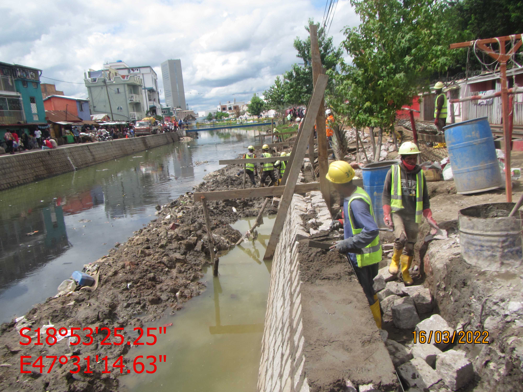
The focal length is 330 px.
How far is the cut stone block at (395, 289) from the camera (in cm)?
413.7
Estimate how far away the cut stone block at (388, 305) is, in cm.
389.3
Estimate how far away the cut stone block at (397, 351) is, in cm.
290.0
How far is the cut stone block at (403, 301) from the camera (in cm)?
381.1
